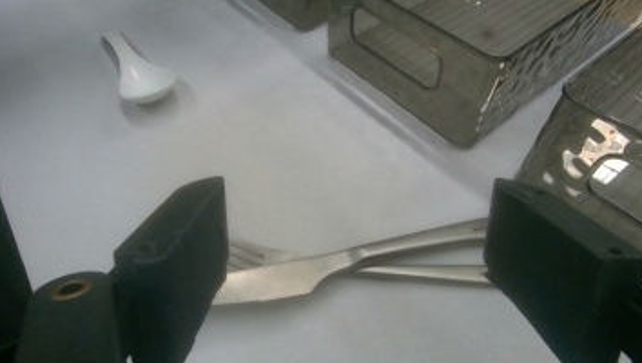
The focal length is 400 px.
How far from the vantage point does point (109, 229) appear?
0.795ft

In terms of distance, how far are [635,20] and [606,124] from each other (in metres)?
0.255

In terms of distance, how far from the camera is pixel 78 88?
0.322m

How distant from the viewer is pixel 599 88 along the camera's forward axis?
0.830ft

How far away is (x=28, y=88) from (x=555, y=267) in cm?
39.2

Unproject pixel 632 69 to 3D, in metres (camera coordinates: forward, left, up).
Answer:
(0.298, -0.237, 0.085)

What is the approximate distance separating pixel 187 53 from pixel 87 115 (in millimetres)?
98

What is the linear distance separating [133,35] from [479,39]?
31.7 centimetres

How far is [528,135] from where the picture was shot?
280mm

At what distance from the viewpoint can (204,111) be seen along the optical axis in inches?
11.88

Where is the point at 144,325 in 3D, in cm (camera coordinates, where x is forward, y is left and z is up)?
(6.7, 3.0, -2.5)

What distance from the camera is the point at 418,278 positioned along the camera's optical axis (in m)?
0.216

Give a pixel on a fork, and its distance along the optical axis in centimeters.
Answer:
(254, 255), 22.8 centimeters

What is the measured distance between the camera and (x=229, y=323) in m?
0.207

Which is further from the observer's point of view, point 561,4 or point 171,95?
point 561,4

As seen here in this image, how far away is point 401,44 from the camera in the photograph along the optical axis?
331 millimetres

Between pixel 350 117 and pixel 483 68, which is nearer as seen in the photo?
pixel 483 68

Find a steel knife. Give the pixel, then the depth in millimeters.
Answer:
(298,276), 206 millimeters

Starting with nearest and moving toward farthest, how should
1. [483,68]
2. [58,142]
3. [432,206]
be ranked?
[483,68]
[432,206]
[58,142]
